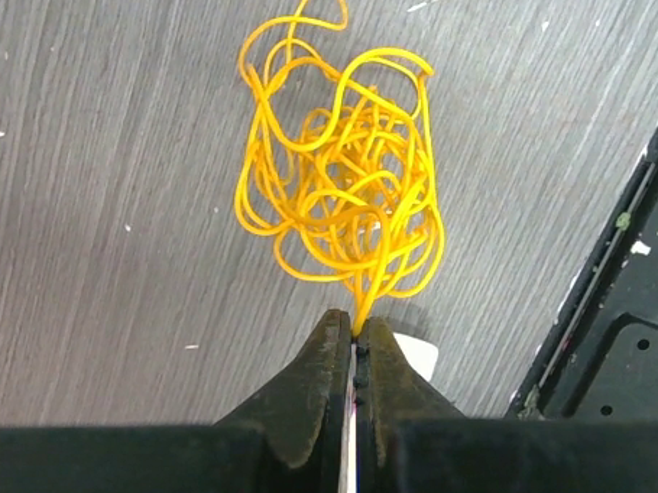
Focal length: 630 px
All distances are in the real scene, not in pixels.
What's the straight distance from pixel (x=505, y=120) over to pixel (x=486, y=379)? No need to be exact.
13 centimetres
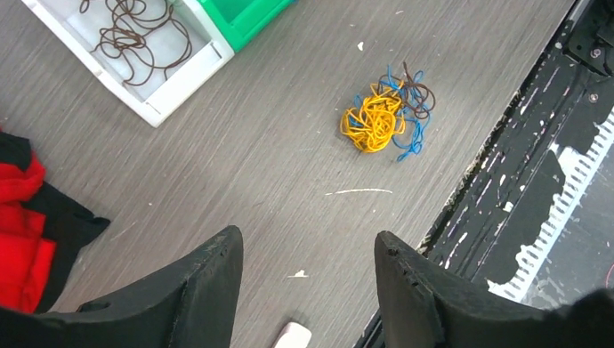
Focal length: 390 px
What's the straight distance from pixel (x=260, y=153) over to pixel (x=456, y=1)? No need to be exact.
31 centimetres
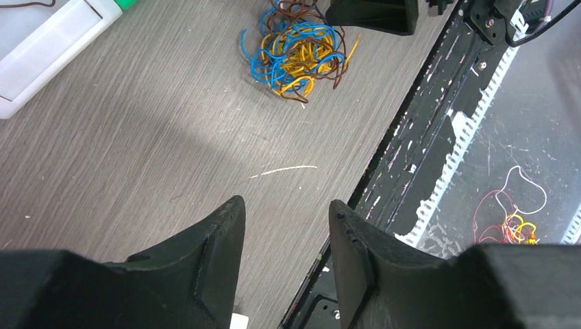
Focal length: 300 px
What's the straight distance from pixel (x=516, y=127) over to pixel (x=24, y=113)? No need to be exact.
62 centimetres
